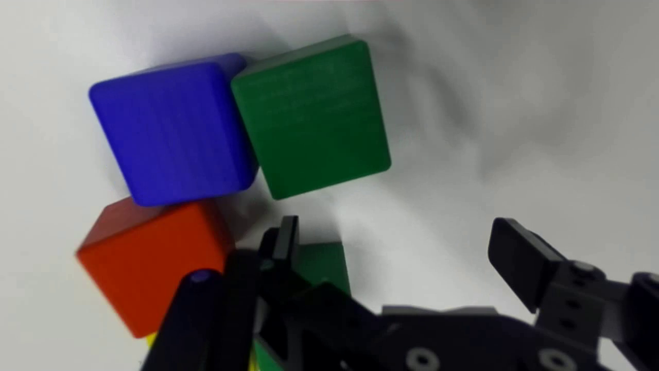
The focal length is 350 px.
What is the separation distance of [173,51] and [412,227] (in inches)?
6.25

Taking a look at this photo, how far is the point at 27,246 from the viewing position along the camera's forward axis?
20.6 centimetres

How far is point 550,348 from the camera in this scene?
0.073 m

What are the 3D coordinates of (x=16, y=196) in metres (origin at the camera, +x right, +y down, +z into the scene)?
(-0.168, 0.006, 0.193)

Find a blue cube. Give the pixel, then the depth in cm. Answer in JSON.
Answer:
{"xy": [172, 134], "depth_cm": 13.1}

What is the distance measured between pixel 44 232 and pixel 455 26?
24.8cm

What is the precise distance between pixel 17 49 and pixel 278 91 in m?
0.133

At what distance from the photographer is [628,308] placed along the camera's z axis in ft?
0.348

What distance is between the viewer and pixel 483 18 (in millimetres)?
165

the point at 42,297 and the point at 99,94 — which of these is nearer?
the point at 99,94

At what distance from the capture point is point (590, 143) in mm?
194

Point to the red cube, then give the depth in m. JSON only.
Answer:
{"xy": [155, 268], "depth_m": 0.156}

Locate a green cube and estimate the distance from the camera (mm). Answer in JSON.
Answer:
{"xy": [329, 265], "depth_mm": 193}

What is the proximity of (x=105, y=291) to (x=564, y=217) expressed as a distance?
25.1 cm

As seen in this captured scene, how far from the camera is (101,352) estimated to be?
0.243m

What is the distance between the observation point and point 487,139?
0.624 ft

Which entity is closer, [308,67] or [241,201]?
[308,67]

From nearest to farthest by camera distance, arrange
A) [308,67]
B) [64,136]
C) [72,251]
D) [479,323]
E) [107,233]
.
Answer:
1. [479,323]
2. [308,67]
3. [107,233]
4. [64,136]
5. [72,251]

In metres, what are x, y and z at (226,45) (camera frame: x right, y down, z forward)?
(-0.046, -0.066, 0.165)

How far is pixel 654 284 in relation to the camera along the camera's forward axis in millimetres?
103
